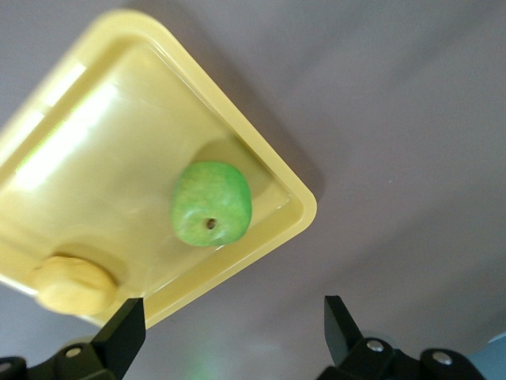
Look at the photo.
> Quick one: depth of the apple at pixel (211, 197)?
Around 26.6 cm.
> Do you know how wide the apple at pixel (211, 197) is?
Around 7.3 cm.
